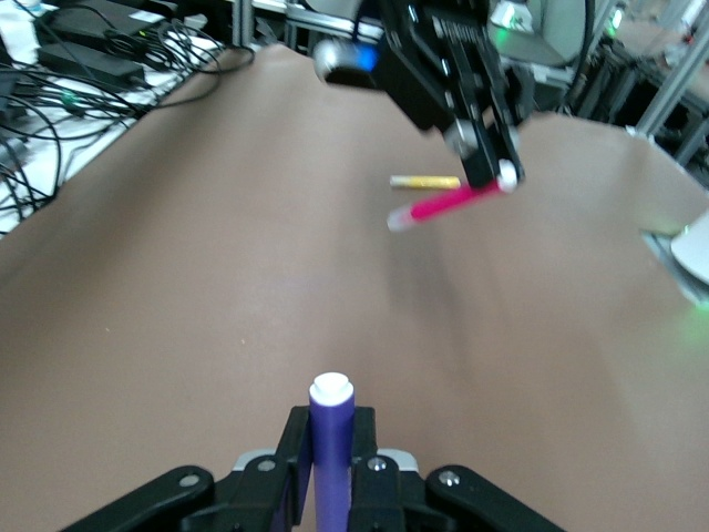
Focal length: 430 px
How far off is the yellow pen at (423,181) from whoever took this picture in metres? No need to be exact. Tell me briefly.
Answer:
Around 0.78 meters.
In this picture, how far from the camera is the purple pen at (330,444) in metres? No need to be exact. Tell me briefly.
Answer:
Depth: 0.15 meters.
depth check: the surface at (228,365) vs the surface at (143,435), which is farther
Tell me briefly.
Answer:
the surface at (228,365)
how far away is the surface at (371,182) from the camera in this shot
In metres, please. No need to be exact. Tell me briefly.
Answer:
Roughly 0.75 meters from the viewpoint.
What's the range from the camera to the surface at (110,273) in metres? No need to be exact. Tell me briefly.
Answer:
Roughly 0.49 meters.
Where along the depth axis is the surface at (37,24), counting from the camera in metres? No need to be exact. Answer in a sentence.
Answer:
That's 0.87 meters.
